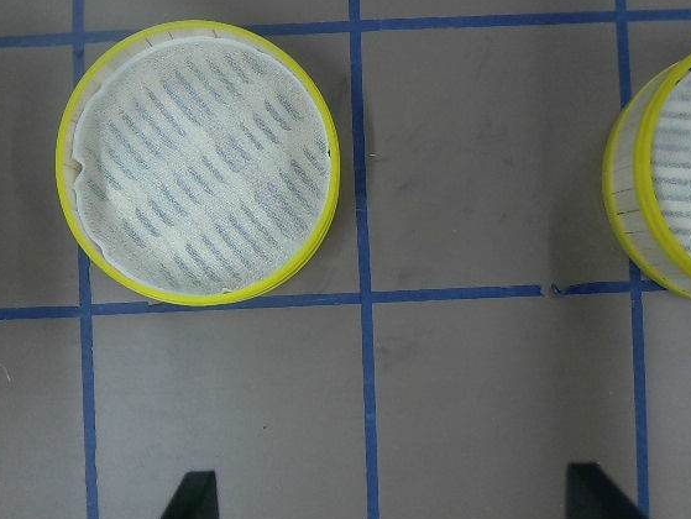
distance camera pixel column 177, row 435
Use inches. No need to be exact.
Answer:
Approximately 20 in.
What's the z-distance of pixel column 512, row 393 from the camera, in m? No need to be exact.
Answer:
About 0.50 m.
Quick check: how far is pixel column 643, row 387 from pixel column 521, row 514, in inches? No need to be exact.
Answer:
Around 6 in, point to point.
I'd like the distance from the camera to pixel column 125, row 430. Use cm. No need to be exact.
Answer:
It's roughly 50 cm from the lens.
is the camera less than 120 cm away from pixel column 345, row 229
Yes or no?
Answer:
yes
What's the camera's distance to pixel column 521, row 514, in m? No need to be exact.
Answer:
Close to 0.50 m.
